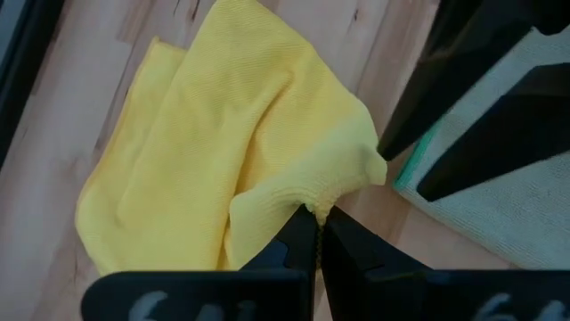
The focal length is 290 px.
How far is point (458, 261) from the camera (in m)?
0.239
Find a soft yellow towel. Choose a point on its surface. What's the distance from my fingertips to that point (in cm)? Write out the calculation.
Where the fingertips would meet: at (314, 213), depth ≈ 11.0 cm
Soft yellow towel: at (233, 152), depth ≈ 25.4 cm
Ahead = object depth - fingertip depth = 25.4 - 11.0 = 14.4 cm
Right of the fingertips ≈ -5.8 cm
Down from the fingertips ≈ -2.9 cm
Distance = sqrt(ahead^2 + right^2 + down^2) = sqrt(14.4^2 + (-5.8)^2 + (-2.9)^2) = 15.8 cm
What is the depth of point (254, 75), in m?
0.261
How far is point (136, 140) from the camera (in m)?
0.275
